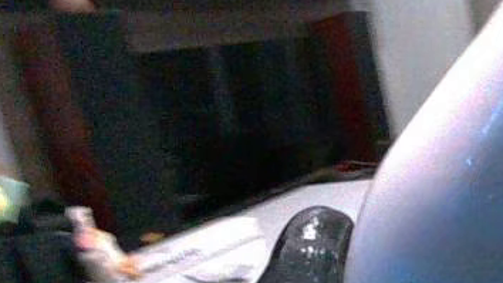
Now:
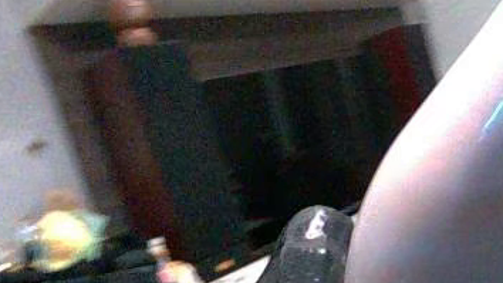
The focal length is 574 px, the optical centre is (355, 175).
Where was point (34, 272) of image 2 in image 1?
out of view
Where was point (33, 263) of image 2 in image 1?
out of view
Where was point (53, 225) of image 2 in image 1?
out of view
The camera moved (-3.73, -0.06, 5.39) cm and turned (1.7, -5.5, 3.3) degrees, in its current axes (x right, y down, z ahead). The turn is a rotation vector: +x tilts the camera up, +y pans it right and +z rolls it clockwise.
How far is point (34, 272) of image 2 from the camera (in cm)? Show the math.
Same point in image 1: out of view, so can't triangulate
Estimated depth: about 75.3 cm
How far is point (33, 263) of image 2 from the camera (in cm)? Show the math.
Same point in image 1: out of view, so can't triangulate
Estimated depth: about 79.1 cm
